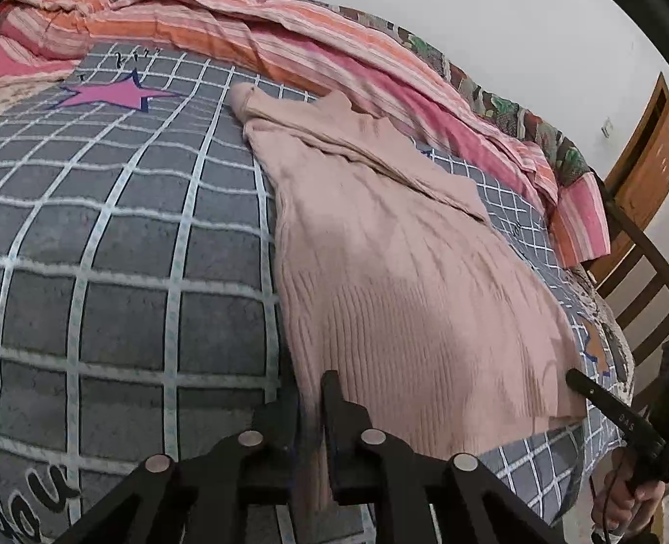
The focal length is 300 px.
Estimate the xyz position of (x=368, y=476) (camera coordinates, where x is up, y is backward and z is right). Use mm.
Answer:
(-51, -63, 10)

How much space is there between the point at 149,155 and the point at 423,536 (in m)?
0.22

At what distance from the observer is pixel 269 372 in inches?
4.62

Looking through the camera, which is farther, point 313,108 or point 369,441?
point 313,108

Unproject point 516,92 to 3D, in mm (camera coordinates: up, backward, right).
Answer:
(540, -648, 543)

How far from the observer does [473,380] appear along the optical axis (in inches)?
5.91

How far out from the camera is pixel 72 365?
78mm

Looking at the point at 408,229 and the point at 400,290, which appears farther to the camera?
the point at 408,229

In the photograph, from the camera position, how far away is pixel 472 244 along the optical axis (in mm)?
262

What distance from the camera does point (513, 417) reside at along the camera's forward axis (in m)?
0.16

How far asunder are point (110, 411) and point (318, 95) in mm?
529

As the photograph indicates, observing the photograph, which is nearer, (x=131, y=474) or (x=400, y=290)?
(x=131, y=474)

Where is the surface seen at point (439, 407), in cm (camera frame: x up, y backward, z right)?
(-6.5, -13.2, 5.4)

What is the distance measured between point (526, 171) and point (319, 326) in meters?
0.74

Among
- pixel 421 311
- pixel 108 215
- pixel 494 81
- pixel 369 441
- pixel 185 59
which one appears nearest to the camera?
pixel 369 441

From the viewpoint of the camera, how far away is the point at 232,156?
20.7 centimetres

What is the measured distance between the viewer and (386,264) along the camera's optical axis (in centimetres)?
16.5

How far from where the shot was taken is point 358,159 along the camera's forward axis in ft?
1.02

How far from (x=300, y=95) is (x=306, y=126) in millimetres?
191

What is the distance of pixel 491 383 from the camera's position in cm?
15.9

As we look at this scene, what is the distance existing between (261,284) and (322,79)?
1.516 feet

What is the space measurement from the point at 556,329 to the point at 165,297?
0.34m

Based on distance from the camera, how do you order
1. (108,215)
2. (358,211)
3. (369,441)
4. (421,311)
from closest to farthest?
1. (369,441)
2. (108,215)
3. (421,311)
4. (358,211)
